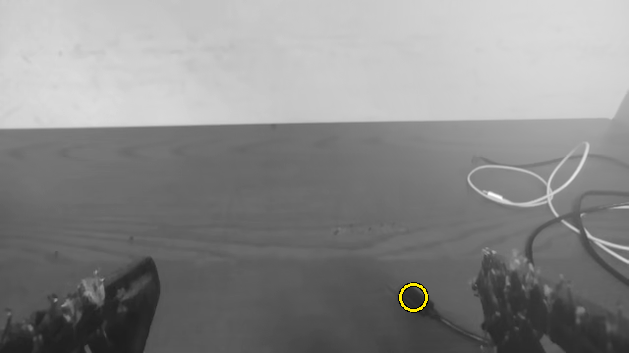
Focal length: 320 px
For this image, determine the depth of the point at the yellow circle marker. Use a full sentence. The point at the yellow circle marker is at a depth of 276 millimetres.
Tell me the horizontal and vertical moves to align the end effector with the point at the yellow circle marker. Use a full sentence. To aim the arm at the point at the yellow circle marker, jog it 88 millimetres right and 141 millimetres down.
